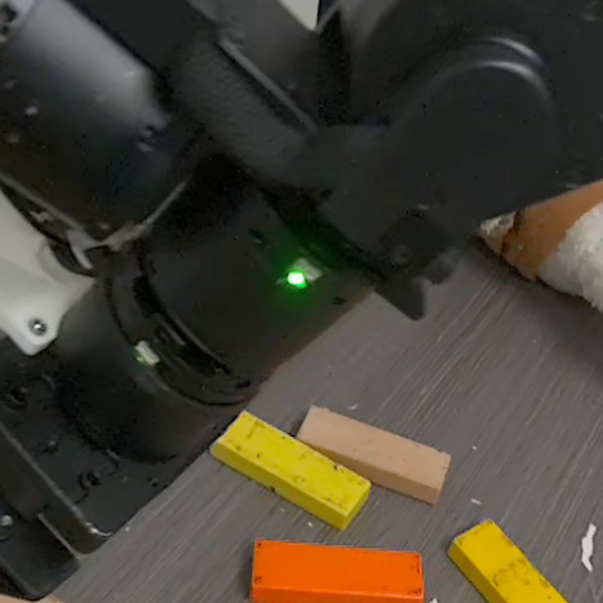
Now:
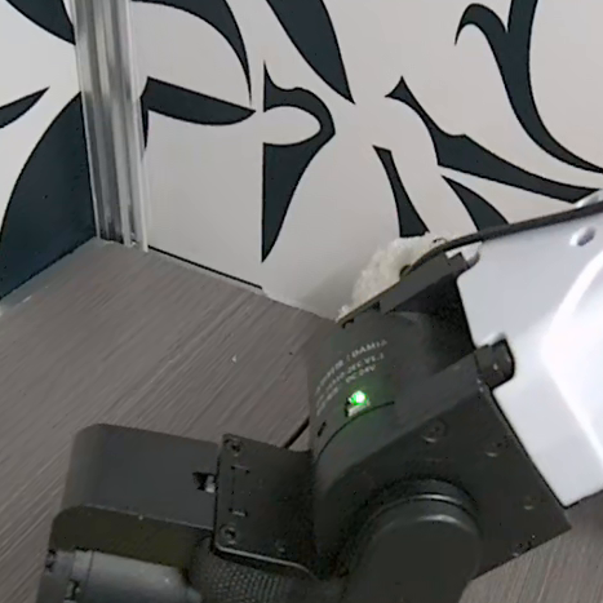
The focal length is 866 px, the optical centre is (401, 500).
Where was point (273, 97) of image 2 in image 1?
out of view
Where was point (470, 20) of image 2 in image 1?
out of view
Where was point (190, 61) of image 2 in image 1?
out of view
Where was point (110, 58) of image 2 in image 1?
out of view
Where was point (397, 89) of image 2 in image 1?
out of view
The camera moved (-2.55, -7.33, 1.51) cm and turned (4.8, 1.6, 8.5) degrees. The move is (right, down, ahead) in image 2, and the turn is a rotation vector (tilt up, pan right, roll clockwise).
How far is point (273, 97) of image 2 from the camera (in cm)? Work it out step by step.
In image 1: out of view, so can't triangulate
Depth by eye ~ 76.2 cm
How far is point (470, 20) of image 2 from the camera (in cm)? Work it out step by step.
In image 1: out of view, so can't triangulate
Depth by eye ~ 66.5 cm
